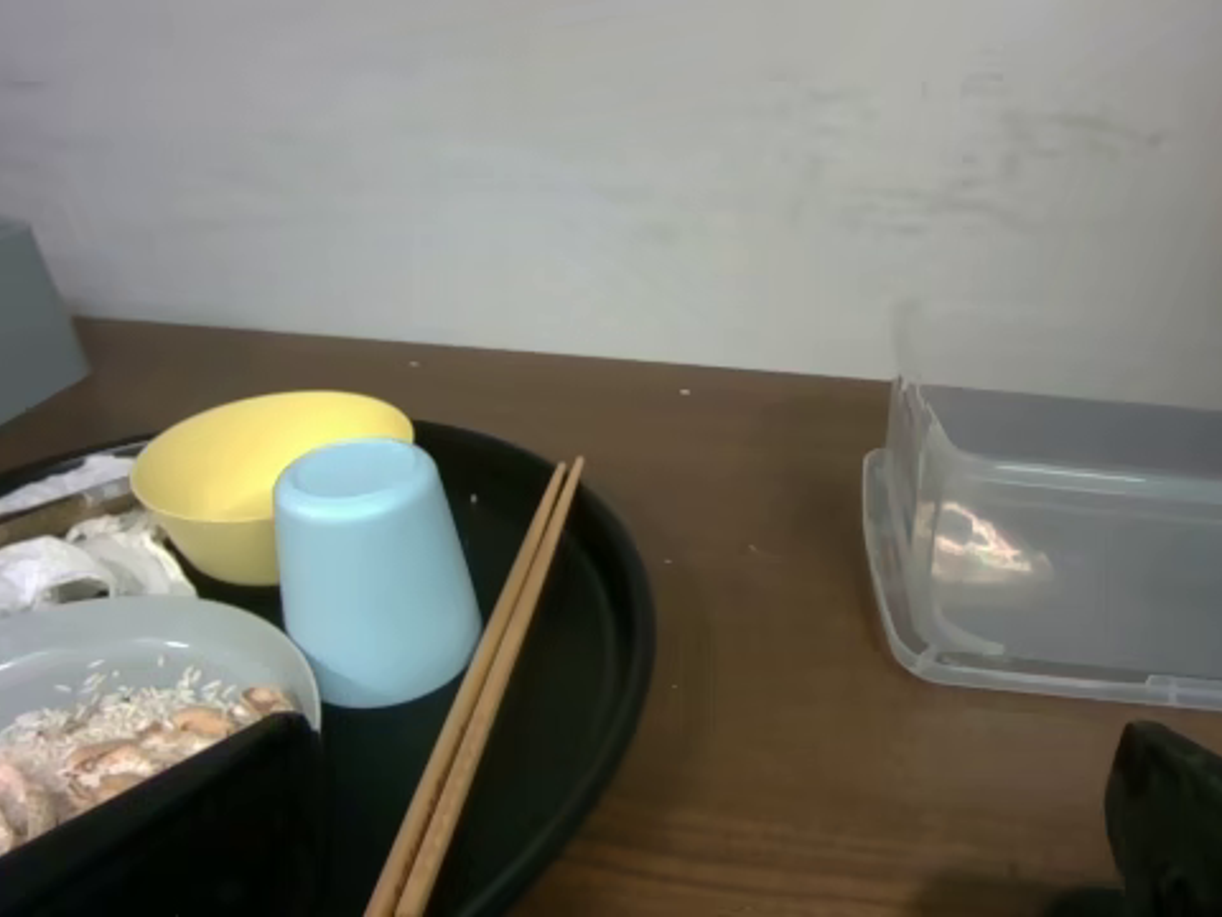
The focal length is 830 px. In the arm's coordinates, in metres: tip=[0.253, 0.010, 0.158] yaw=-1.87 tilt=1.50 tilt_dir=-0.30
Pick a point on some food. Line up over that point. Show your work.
Food: pixel (42, 767)
Spot straight below the gripper: below the picture
Gap right in the picture ≈ -0.216 m
Gap up in the picture ≈ 0.121 m
Picture right, in the arm's axes = (cos(yaw), sin(yaw)) = (cos(-1.87), sin(-1.87)) = (-0.295, -0.956)
Picture up, in the arm's axes = (-sin(yaw), cos(yaw)) = (0.956, -0.295)
Move = gap right · picture right + gap up · picture up = -0.216 · (-0.295, -0.956) + 0.121 · (0.956, -0.295) = (0.179, 0.171) m
Goal = tip + move = (0.253, 0.010) + (0.179, 0.171) = (0.432, 0.181) m
Distance to move = √(0.179² + 0.171²) = 0.248 m
Already lined up (within 0.02 m)? 0.248 ≥ 0.02, so no
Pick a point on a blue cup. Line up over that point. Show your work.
Blue cup: pixel (380, 612)
Spot straight below the gripper: below the picture
Gap right in the picture ≈ -0.116 m
Gap up in the picture ≈ 0.169 m
Picture right, in the arm's axes = (cos(yaw), sin(yaw)) = (cos(-1.87), sin(-1.87)) = (-0.295, -0.956)
Picture up, in the arm's axes = (-sin(yaw), cos(yaw)) = (0.956, -0.295)
Move = gap right · picture right + gap up · picture up = -0.116 · (-0.295, -0.956) + 0.169 · (0.956, -0.295) = (0.196, 0.061) m
Goal = tip + move = (0.253, 0.010) + (0.196, 0.061) = (0.449, 0.071) m
Distance to move = √(0.196² + 0.061²) = 0.205 m
Already lined up (within 0.02 m)? 0.205 ≥ 0.02, so no
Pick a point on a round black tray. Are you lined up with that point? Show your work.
Round black tray: pixel (568, 717)
Spot straight below the gripper: below the picture
Gap right in the picture ≈ -0.047 m
Gap up in the picture ≈ 0.163 m
Picture right, in the arm's axes = (cos(yaw), sin(yaw)) = (cos(-1.87), sin(-1.87)) = (-0.295, -0.956)
Picture up, in the arm's axes = (-sin(yaw), cos(yaw)) = (0.956, -0.295)
Move = gap right · picture right + gap up · picture up = -0.047 · (-0.295, -0.956) + 0.163 · (0.956, -0.295) = (0.170, -0.003) m
Goal = tip + move = (0.253, 0.010) + (0.170, -0.003) = (0.423, 0.007) m
Distance to move = √(0.170² + (-0.003)²) = 0.170 m
Lined up (within 0.02 m)? 0.170 ≥ 0.02, so no
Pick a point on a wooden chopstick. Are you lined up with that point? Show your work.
Wooden chopstick: pixel (472, 683)
Spot straight below the gripper: below the picture
Gap right in the picture ≈ -0.084 m
Gap up in the picture ≈ 0.164 m
Picture right, in the arm's axes = (cos(yaw), sin(yaw)) = (cos(-1.87), sin(-1.87)) = (-0.295, -0.956)
Picture up, in the arm's axes = (-sin(yaw), cos(yaw)) = (0.956, -0.295)
Move = gap right · picture right + gap up · picture up = -0.084 · (-0.295, -0.956) + 0.164 · (0.956, -0.295) = (0.182, 0.032) m
Goal = tip + move = (0.253, 0.010) + (0.182, 0.032) = (0.435, 0.042) m
Distance to move = √(0.182² + 0.032²) = 0.185 m
Lined up (within 0.02 m)? 0.185 ≥ 0.02, so no
